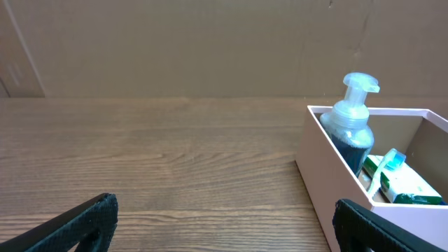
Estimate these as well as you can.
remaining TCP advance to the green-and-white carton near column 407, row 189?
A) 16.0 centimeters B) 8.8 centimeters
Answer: A)
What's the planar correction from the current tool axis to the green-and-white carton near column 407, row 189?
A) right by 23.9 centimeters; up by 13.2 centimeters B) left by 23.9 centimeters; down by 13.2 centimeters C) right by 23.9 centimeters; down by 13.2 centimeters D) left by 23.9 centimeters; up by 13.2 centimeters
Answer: C)
